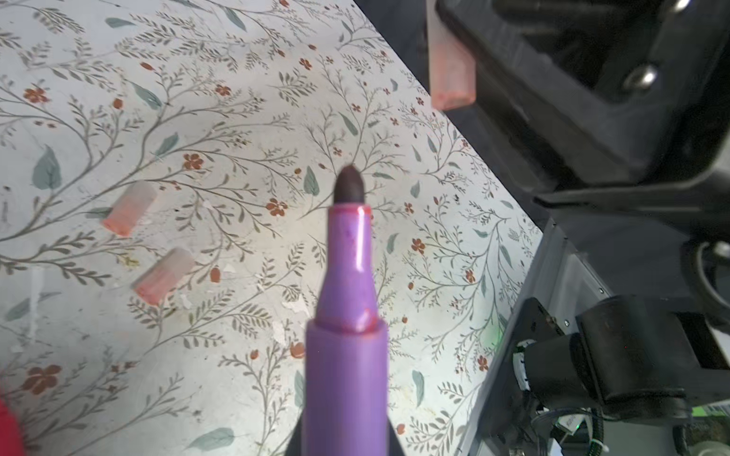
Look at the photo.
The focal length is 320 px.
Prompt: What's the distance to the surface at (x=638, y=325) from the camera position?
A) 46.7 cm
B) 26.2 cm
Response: B

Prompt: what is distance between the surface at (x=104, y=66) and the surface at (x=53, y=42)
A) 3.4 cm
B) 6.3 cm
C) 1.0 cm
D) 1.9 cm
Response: A

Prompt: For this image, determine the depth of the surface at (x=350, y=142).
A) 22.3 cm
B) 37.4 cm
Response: B

